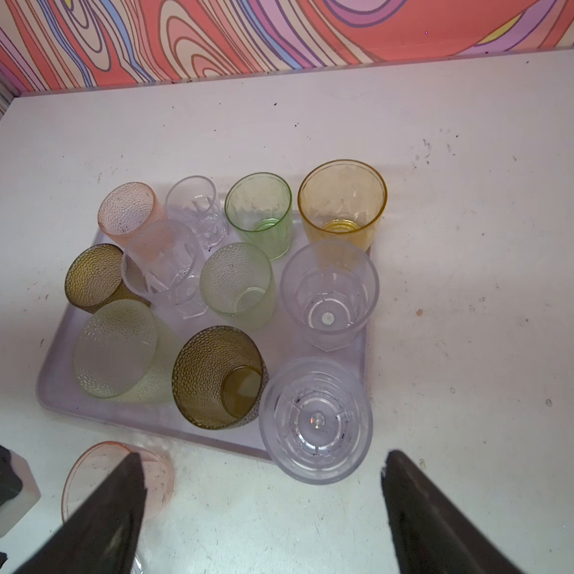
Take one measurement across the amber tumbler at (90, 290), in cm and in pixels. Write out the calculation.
True span: about 5.9 cm
Edge pixels: (69, 301), (120, 275)
Span in the image = sqrt((120 - 69)^2 + (301 - 275)^2) = 57 px
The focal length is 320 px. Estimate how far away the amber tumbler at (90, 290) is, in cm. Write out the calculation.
Depth = focal length * true span / span in the image = 320 * 5.9 / 57 = 33.1 cm
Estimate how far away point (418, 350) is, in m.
0.328
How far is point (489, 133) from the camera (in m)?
0.413
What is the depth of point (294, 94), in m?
0.516
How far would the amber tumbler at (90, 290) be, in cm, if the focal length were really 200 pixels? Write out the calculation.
Depth = focal length * true span / span in the image = 200 * 5.9 / 57 = 20.7 cm
